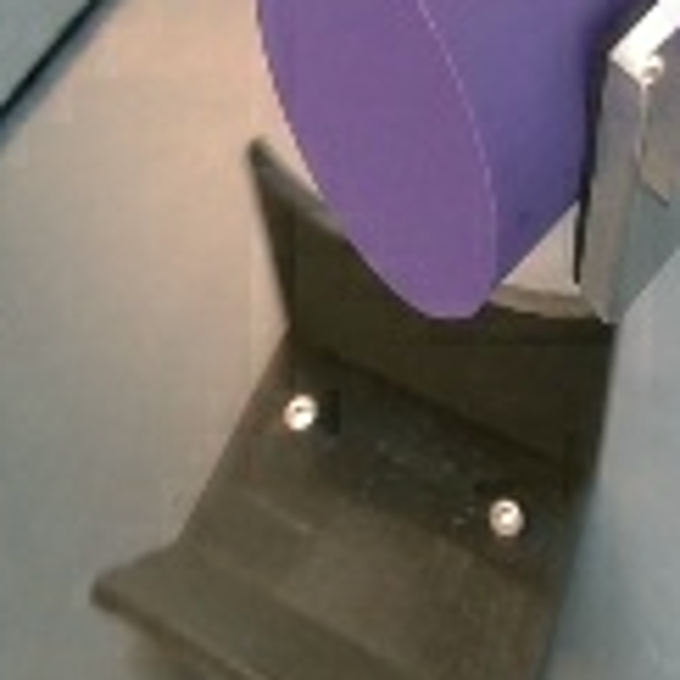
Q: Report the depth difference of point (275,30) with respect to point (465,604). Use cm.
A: -13.5 cm.
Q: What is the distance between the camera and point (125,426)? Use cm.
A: 32.5 cm.
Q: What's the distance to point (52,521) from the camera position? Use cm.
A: 31.2 cm.
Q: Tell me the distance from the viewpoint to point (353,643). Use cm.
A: 26.8 cm.
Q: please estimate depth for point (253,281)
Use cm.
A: 34.8 cm.
